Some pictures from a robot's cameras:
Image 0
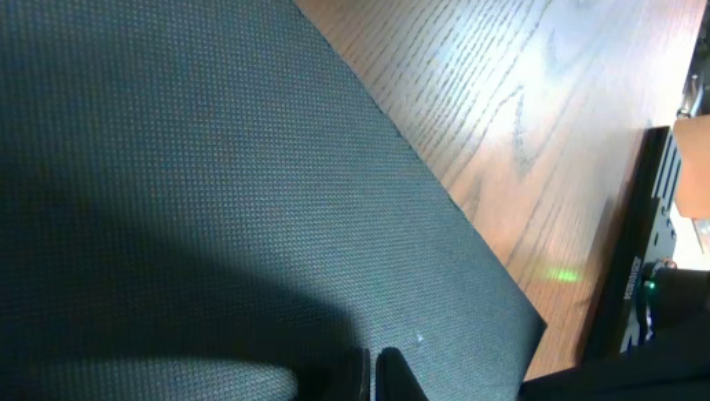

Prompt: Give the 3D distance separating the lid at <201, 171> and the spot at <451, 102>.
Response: 0.210 meters

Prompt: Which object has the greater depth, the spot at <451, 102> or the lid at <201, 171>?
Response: the spot at <451, 102>

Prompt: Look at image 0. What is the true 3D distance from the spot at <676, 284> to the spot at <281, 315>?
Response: 0.400 meters

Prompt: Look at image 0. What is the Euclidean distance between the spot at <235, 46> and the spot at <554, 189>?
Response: 0.317 meters

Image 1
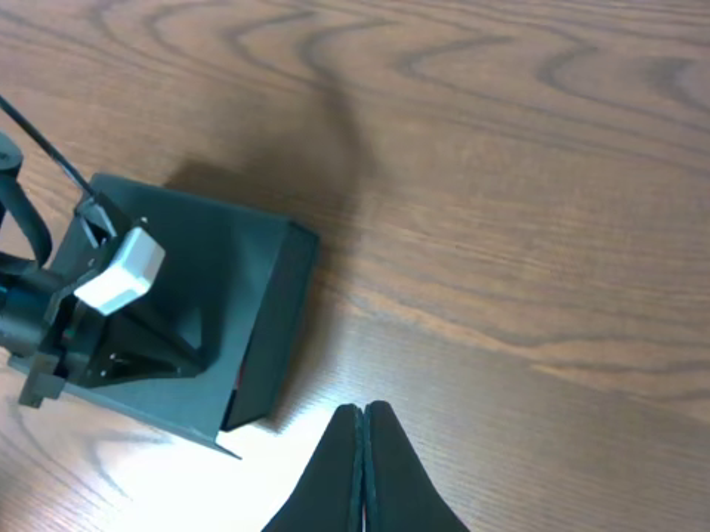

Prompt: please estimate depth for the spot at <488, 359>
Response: 0.414 meters

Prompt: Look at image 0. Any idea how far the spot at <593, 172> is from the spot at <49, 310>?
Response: 0.422 meters

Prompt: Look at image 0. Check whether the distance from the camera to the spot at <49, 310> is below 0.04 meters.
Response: no

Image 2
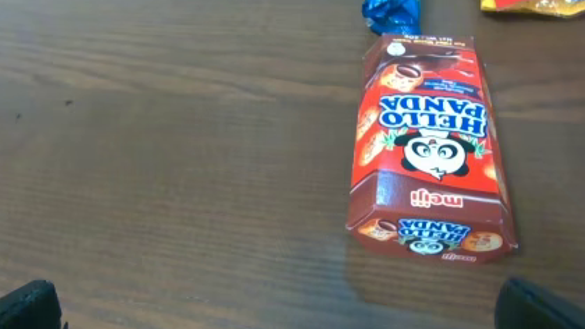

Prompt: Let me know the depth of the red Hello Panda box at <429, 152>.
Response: 0.231 meters

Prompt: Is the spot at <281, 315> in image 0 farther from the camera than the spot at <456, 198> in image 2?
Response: no

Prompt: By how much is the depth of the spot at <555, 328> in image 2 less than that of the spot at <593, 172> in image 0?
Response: 0.317 meters

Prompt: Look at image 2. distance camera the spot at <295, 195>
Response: 0.270 meters

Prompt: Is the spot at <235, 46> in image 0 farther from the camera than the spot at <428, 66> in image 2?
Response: no

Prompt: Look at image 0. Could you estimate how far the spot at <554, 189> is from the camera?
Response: 0.347 meters

